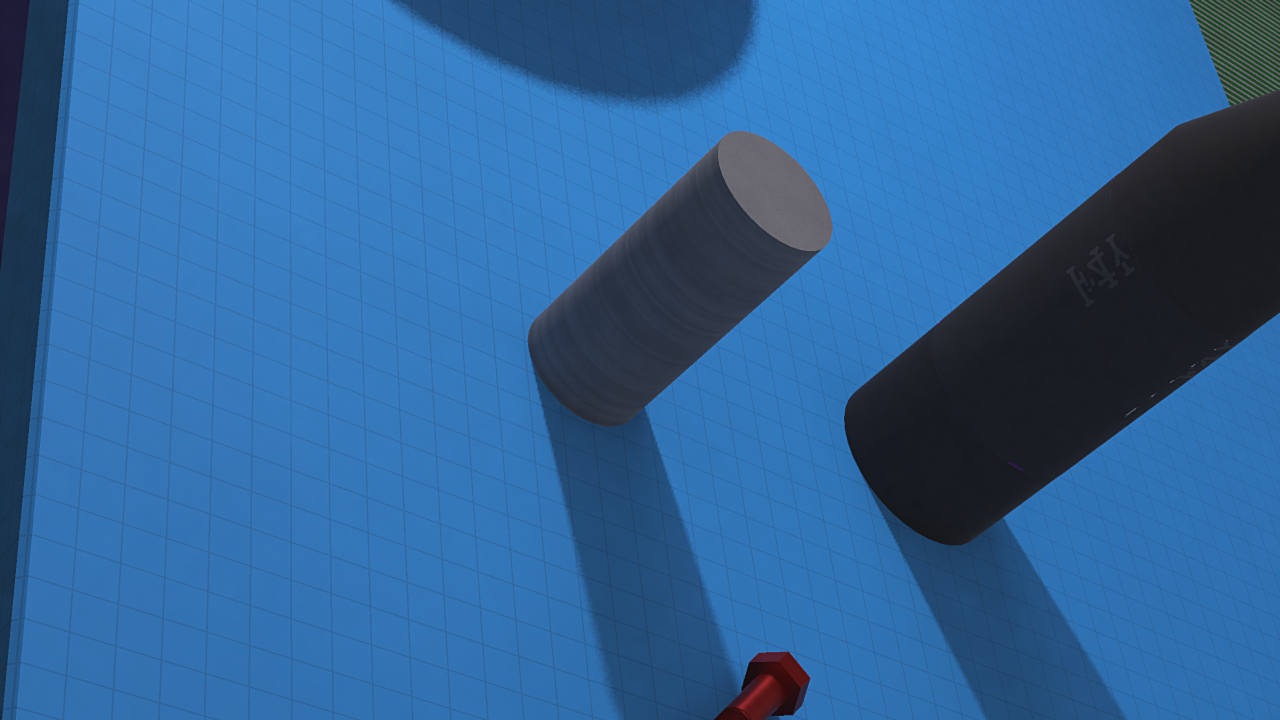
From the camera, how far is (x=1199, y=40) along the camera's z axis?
1.123 meters

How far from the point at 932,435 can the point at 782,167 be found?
0.120m

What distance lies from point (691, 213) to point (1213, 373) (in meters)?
0.386

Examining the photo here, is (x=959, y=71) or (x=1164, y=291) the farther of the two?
(x=959, y=71)

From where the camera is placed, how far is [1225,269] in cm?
63.0

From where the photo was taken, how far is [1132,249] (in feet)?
2.106

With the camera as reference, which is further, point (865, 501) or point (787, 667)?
point (865, 501)

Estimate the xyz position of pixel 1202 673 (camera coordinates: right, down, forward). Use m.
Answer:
(0.189, 0.105, 0.768)

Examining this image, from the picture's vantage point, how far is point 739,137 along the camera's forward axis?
0.603 m

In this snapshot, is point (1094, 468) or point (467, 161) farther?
point (1094, 468)

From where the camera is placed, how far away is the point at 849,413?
71.6cm

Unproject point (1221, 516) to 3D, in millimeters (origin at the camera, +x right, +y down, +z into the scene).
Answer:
(214, 58, 843)

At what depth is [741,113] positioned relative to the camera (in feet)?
2.589

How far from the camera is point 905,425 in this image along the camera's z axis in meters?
0.695

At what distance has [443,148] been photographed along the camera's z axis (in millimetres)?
665

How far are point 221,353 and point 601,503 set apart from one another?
0.116m

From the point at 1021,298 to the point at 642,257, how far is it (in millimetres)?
128
